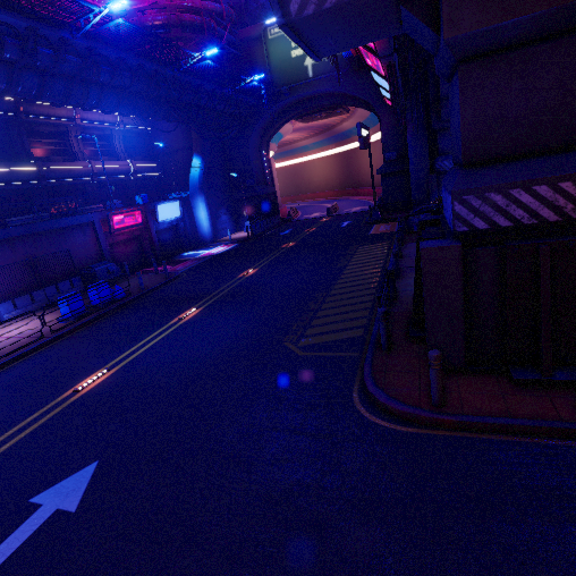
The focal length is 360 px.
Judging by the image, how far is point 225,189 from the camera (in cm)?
3799

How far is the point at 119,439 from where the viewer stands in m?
7.64

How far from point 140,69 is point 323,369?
66.3 ft

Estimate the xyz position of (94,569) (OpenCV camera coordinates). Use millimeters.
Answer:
(-2658, 3860, 4939)

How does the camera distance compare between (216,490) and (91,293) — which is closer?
(216,490)

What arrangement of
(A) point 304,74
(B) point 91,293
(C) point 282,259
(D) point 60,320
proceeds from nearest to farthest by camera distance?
1. (D) point 60,320
2. (B) point 91,293
3. (C) point 282,259
4. (A) point 304,74

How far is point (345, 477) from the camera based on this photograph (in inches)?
229

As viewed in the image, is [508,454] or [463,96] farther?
[463,96]

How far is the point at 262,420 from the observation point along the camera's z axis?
24.7 feet

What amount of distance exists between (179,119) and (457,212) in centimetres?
2412

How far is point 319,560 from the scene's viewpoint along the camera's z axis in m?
4.64

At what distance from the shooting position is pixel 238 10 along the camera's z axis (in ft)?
118

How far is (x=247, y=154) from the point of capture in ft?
123

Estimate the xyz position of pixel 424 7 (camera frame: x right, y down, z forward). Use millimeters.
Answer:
(2574, -5317, 6887)

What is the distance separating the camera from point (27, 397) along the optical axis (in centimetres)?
1018

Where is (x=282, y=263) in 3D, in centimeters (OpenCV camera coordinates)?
(-34, -145, 2139)

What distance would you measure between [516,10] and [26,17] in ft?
56.2

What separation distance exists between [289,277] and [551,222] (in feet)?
40.3

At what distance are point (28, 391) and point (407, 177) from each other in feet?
105

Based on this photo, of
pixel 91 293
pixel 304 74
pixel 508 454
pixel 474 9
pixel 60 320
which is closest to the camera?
pixel 508 454

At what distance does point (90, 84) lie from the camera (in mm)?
18844

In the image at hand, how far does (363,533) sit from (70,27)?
827 inches

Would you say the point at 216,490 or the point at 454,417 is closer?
the point at 216,490
